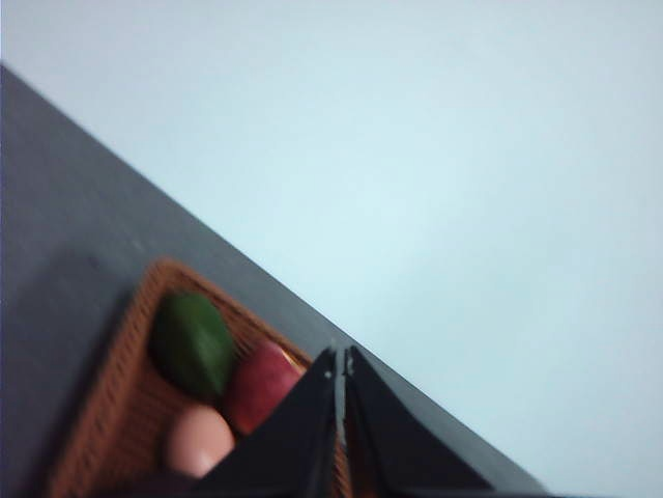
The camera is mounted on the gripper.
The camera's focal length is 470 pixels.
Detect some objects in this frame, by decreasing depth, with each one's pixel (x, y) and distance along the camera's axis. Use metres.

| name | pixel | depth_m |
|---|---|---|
| red apple | [261, 380] | 0.365 |
| green avocado | [192, 344] | 0.356 |
| pink egg | [200, 438] | 0.291 |
| brown tray | [114, 442] | 0.290 |

